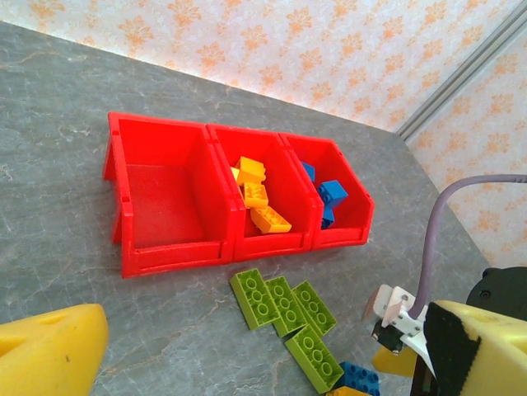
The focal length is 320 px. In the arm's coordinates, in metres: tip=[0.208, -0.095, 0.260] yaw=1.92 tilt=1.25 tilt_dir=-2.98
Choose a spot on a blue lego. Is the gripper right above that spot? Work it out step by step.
Blue lego: at (332, 193)
Going straight down, the gripper lands: below the image
Offset right in the image ≈ 0.212 m
Offset up in the image ≈ 0.298 m
Image right, in the arm's axes = (cos(yaw), sin(yaw)) = (cos(1.92), sin(1.92)) = (-0.342, 0.940)
Image up, in the arm's axes = (-sin(yaw), cos(yaw)) = (-0.940, -0.342)
Move = offset right × image right + offset up × image up = 0.212 × (-0.342, 0.940) + 0.298 × (-0.940, -0.342) = (-0.353, 0.097) m
Goal = tip + move = (0.208, -0.095) + (-0.353, 0.097) = (-0.145, 0.002) m
Length of the move = √((-0.353)² + 0.097²) = 0.366 m
Lined up (within 0.02 m)? 0.366 ≥ 0.02, so no
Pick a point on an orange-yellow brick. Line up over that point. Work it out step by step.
Orange-yellow brick: at (268, 220)
Going straight down, the gripper lands: below the image
Offset right in the image ≈ 0.120 m
Offset up in the image ≈ 0.237 m
Image right, in the arm's axes = (cos(yaw), sin(yaw)) = (cos(1.92), sin(1.92)) = (-0.342, 0.940)
Image up, in the arm's axes = (-sin(yaw), cos(yaw)) = (-0.940, -0.342)
Move = offset right × image right + offset up × image up = 0.120 × (-0.342, 0.940) + 0.237 × (-0.940, -0.342) = (-0.264, 0.032) m
Goal = tip + move = (0.208, -0.095) + (-0.264, 0.032) = (-0.056, -0.063) m
Length of the move = √((-0.264)² + 0.032²) = 0.266 m
Lined up before the move (within 0.02 m)? 0.266 ≥ 0.02, so no
